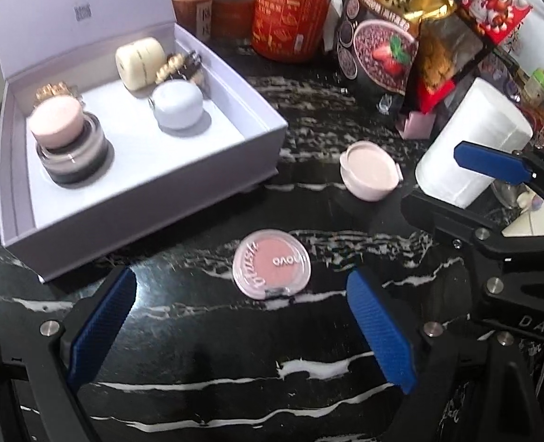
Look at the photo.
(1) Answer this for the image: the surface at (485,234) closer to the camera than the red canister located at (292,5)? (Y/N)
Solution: Y
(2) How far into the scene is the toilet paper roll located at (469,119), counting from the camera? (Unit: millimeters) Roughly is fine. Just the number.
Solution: 205
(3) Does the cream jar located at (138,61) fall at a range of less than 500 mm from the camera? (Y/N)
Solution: Y
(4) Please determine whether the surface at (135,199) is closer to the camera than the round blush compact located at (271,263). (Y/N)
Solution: Y
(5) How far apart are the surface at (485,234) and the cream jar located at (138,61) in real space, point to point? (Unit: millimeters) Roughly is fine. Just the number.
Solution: 319
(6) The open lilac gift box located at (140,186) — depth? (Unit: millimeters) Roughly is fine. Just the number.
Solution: 160
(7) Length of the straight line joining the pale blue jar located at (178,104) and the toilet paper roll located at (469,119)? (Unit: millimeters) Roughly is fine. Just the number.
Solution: 269
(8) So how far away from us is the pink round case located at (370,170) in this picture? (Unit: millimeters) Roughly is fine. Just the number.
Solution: 258
